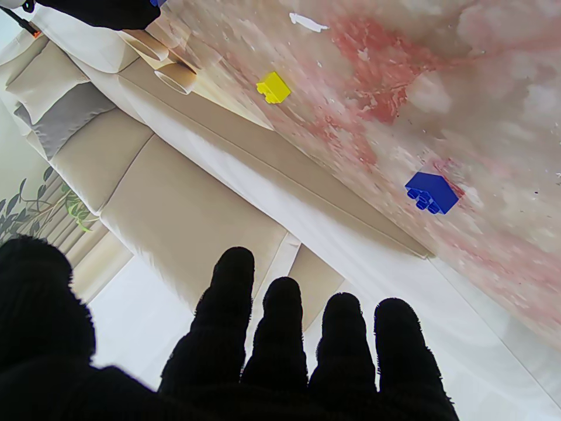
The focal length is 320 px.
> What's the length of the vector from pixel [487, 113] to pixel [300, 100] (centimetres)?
about 22.4 cm
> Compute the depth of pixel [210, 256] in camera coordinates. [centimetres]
about 56.1 cm
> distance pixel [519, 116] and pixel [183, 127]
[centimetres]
about 57.9 cm
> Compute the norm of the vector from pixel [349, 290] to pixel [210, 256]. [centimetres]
about 24.4 cm
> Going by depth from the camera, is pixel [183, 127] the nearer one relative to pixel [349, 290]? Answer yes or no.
no
